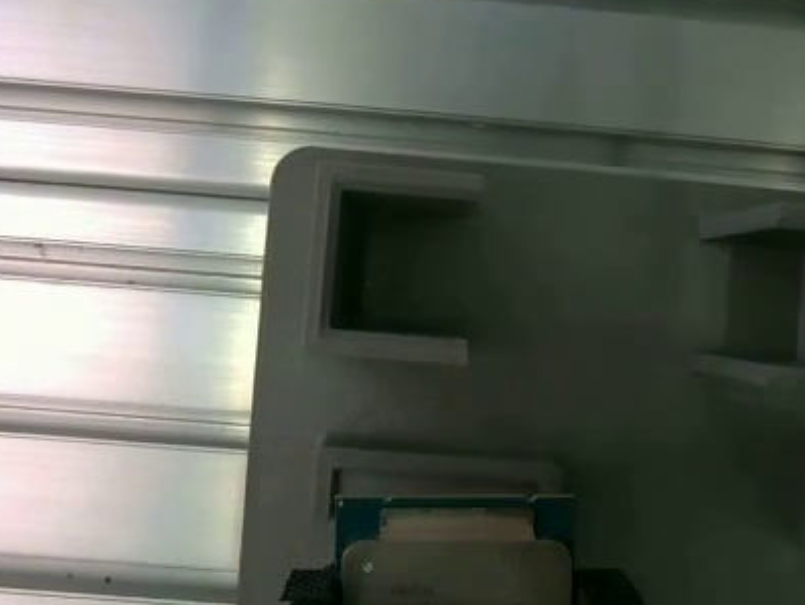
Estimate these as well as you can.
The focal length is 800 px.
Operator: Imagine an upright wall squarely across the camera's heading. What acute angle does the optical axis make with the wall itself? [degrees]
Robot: 2°.
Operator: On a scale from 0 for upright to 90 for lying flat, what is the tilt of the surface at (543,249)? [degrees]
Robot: 90°.
